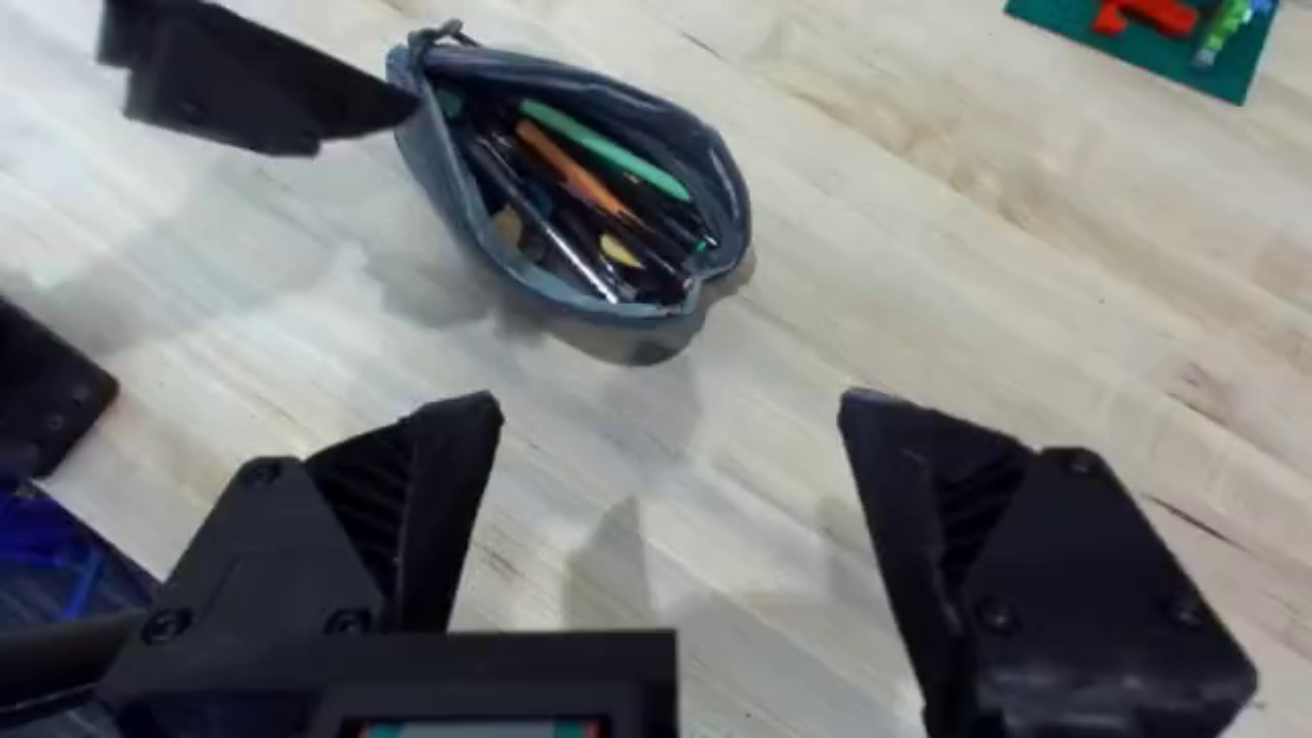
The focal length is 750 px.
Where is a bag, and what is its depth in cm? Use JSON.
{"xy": [439, 58], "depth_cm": 38.2}
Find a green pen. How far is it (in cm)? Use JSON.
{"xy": [540, 111], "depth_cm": 41.8}
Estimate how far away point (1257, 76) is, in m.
0.480
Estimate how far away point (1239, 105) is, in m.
0.475
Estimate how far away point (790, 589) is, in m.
0.414
